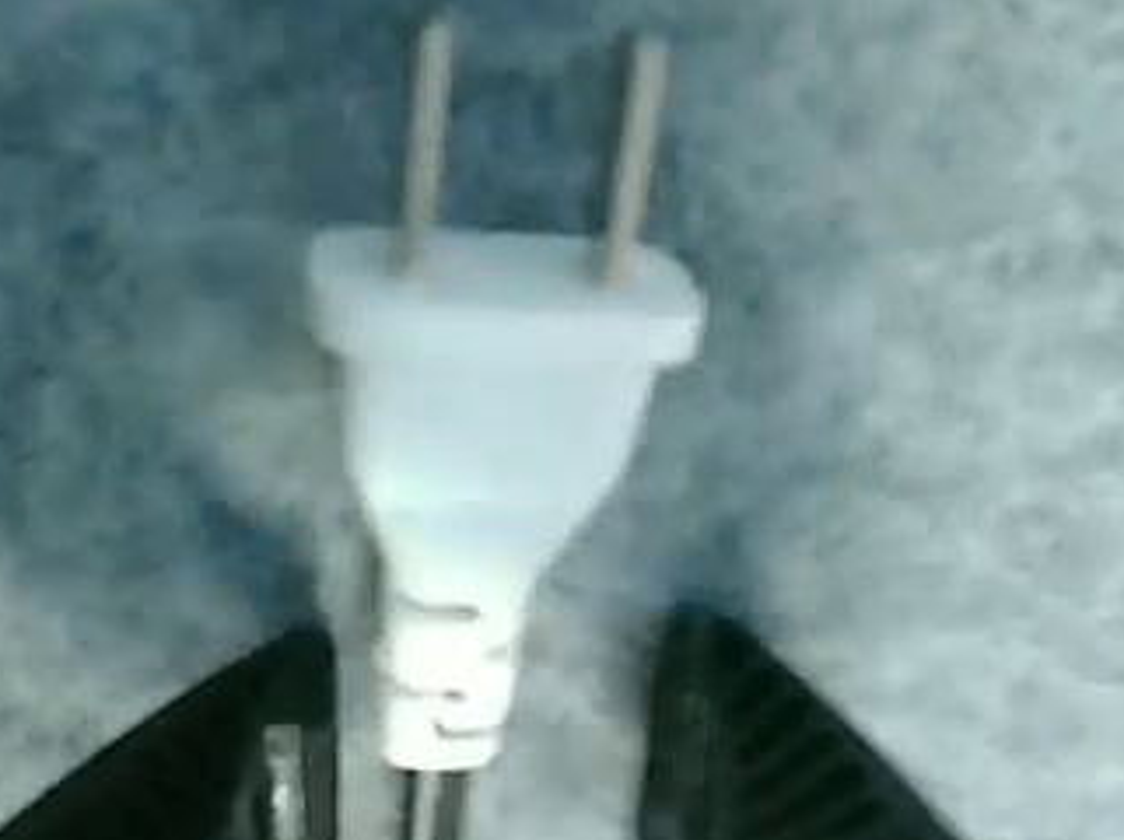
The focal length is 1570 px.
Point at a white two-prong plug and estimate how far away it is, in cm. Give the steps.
Position in the image: (505, 355)
Edge pixels: (344, 411), (687, 358)
Apparent span = √((687 − 344)² + (411 − 358)²) = 347 px
True span ≈ 2.5 cm
Distance = focal length × true span / apparent span = 1570 × 2.5 / 347 = 11.3 cm
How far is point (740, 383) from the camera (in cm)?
11.9
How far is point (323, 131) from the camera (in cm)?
11.2
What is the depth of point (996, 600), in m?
0.126
